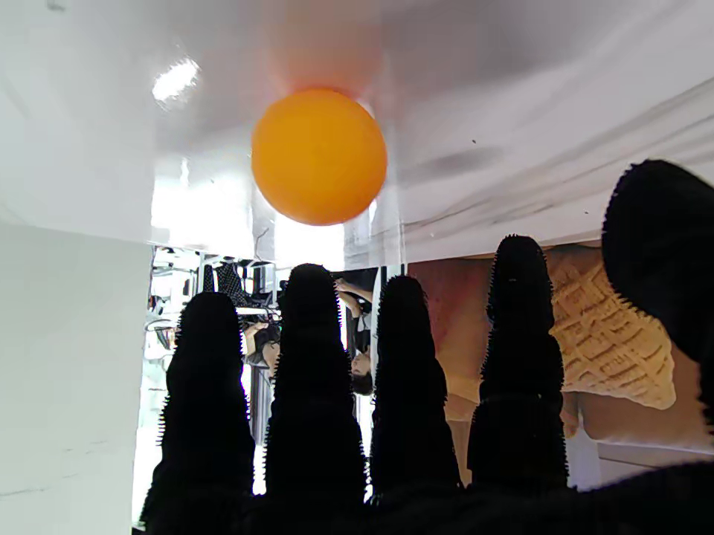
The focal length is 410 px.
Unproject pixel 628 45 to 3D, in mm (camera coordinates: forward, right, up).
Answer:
(98, 70, 58)

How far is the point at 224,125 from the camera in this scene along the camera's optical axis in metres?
0.147

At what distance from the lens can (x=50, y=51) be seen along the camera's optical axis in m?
0.112

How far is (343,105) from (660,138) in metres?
0.126

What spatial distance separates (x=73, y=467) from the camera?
1.961 feet

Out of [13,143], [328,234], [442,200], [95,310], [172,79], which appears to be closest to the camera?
[172,79]

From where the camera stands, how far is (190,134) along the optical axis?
0.154 m

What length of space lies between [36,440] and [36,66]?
2.045 ft

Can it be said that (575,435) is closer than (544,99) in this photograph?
No

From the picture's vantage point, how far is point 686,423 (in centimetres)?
37.3

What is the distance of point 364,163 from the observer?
110 mm

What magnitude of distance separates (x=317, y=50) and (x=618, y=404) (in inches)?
19.11

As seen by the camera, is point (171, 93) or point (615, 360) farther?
point (615, 360)

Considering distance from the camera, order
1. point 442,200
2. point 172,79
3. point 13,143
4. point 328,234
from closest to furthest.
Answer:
point 172,79, point 13,143, point 442,200, point 328,234

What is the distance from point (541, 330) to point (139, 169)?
0.578 feet

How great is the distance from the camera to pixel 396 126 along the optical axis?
14.4 centimetres

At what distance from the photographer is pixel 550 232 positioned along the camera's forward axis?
29.5cm

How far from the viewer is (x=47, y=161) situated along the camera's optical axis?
0.181 metres

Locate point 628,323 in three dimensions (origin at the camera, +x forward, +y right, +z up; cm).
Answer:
(41.7, 30.0, -6.2)

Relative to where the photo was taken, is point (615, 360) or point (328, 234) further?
point (615, 360)

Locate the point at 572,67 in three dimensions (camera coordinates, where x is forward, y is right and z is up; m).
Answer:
(0.108, 0.061, 0.056)

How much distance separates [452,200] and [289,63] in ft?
0.443
